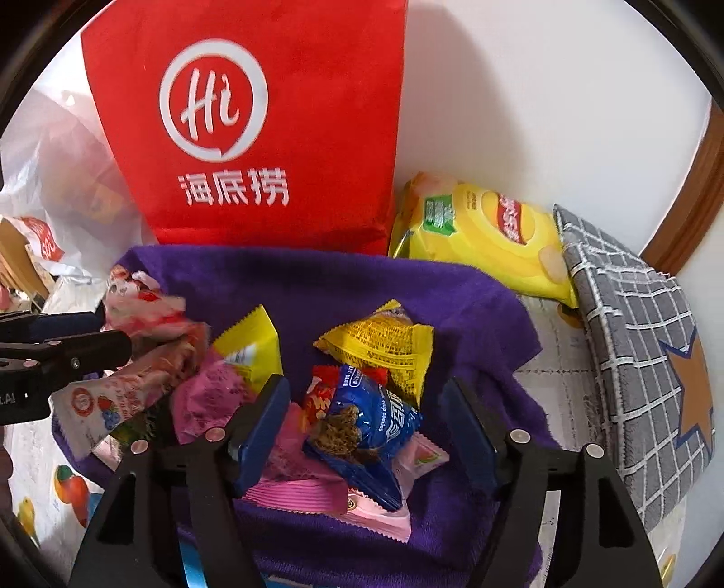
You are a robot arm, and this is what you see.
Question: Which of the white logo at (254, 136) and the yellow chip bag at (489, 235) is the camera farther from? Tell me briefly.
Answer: Farther: the yellow chip bag

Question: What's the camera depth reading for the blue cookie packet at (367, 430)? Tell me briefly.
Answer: 117 millimetres.

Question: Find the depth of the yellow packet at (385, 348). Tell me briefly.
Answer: Roughly 143 millimetres from the viewpoint.

